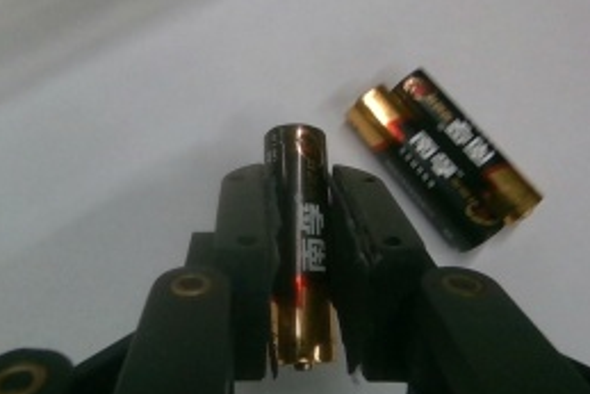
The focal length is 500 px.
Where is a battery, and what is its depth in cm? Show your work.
Location: (295, 151)
Opposite edges: (295, 125), (305, 369)
Size in pixels = sqrt((305 - 295)^2 + (369 - 125)^2) = 244 px
Physical size ≈ 4.6 cm
Distance from the camera = focal length * physical size / size in pixels = 500 * 4.6 / 244 = 9.4 cm
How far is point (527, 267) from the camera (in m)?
0.140
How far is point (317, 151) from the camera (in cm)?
9.9
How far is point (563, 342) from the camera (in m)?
0.134
